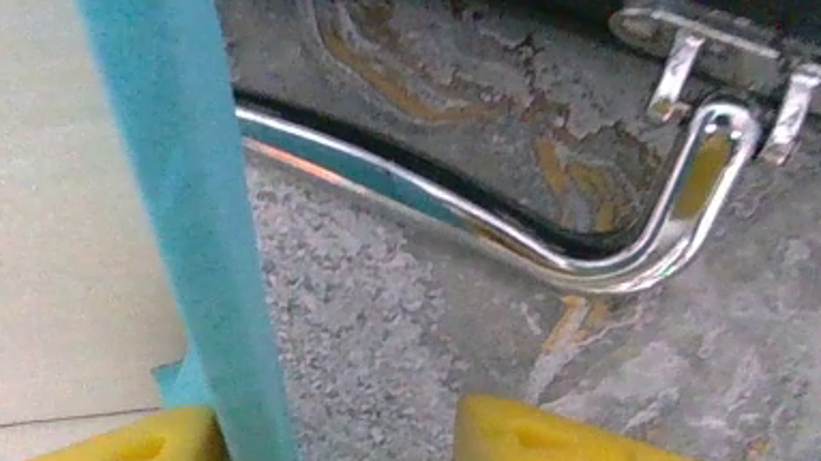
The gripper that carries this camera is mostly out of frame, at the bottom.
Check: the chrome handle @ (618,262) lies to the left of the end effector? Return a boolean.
false
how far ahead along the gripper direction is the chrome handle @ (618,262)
Still 1.3 in.
